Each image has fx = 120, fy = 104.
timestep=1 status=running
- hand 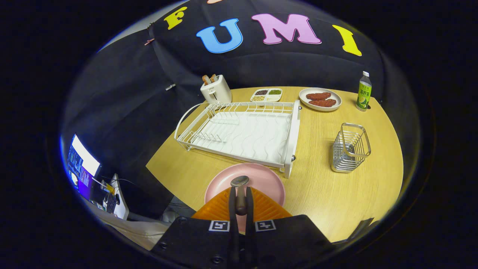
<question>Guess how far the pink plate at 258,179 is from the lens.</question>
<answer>about 283 millimeters</answer>
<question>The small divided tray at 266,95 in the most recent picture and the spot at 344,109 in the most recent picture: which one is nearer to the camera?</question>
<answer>the spot at 344,109 in the most recent picture</answer>
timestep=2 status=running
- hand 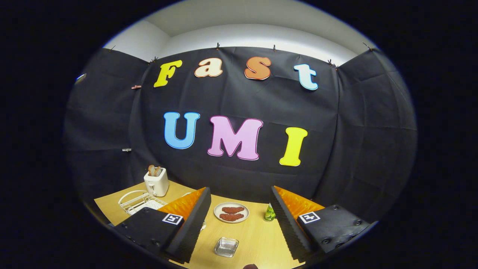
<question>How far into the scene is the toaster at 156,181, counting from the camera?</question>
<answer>about 556 millimeters</answer>
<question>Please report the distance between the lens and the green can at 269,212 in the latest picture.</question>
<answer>about 488 millimeters</answer>
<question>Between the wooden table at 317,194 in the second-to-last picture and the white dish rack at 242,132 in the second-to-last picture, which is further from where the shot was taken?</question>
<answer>the white dish rack</answer>
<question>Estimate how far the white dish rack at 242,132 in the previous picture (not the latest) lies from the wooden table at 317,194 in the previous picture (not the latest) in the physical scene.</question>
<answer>about 321 millimeters</answer>
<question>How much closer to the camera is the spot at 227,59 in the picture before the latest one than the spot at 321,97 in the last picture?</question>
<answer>120 millimeters</answer>
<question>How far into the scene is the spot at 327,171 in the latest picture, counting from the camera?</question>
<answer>about 767 millimeters</answer>
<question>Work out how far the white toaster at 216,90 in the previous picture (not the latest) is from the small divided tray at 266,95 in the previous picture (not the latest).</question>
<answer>about 253 millimeters</answer>
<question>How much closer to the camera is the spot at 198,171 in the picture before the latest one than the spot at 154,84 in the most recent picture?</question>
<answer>480 millimeters</answer>
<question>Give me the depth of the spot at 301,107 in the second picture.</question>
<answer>about 777 millimeters</answer>
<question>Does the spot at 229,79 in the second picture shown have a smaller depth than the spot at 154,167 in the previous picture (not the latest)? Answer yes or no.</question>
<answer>no</answer>
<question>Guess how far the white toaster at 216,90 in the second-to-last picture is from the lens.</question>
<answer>about 540 millimeters</answer>
